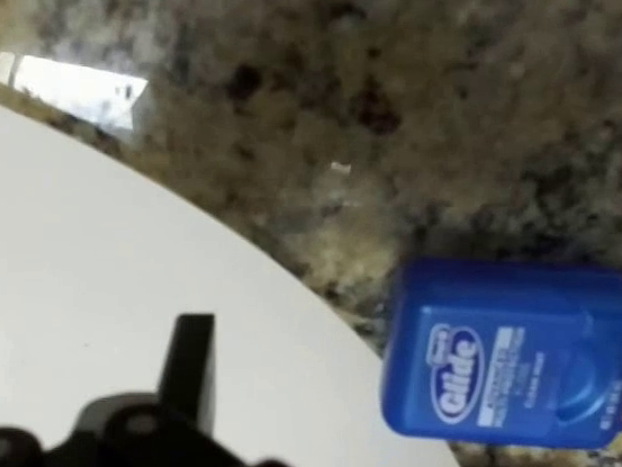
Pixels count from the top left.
Roughly how far is the surface at [86, 140] from the surface at [197, 140] in the actual scene? Measure in mm.
Answer: 22
I'd like the distance from the camera to the surface at [307, 32]. Measure in mm.
Answer: 153
depth of the surface at [197, 140]
Measure in mm.
Answer: 163
Quick one: depth of the surface at [86, 140]? Measure in mm.
Answer: 164
Could you check which is nearer to the camera, the surface at [333, 18] or the surface at [163, 269]?
Answer: surface at [333, 18]
How far does the surface at [315, 302] lie from the point of view of this shot? Measure in mm.
Answer: 183
What's the z-distance of the surface at [328, 225] from the camera? Measure in mm.
Answer: 172
